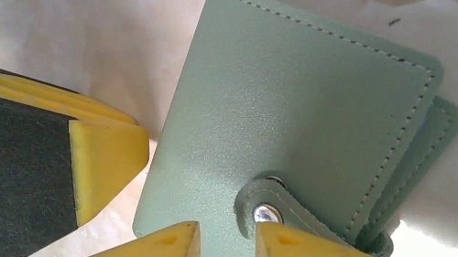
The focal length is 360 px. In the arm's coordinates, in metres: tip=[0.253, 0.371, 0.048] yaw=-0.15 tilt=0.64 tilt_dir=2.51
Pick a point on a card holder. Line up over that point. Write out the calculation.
Card holder: at (309, 117)
Spot straight below the gripper: (258, 213)
Offset right in the image ≈ 0.012 m
Offset up in the image ≈ 0.029 m
Image right, in the arm's axes = (cos(yaw), sin(yaw)) = (cos(-0.15), sin(-0.15)) = (0.989, -0.149)
Image up, in the arm's axes = (-sin(yaw), cos(yaw)) = (0.149, 0.989)
Move = offset right · image right + offset up · image up = 0.012 · (0.989, -0.149) + 0.029 · (0.149, 0.989) = (0.016, 0.027) m
Goal = tip + move = (0.253, 0.371) + (0.016, 0.027) = (0.269, 0.398) m
Distance to move = √(0.016² + 0.027²) = 0.031 m
Lined up already (within 0.02 m)? 0.031 ≥ 0.02, so no
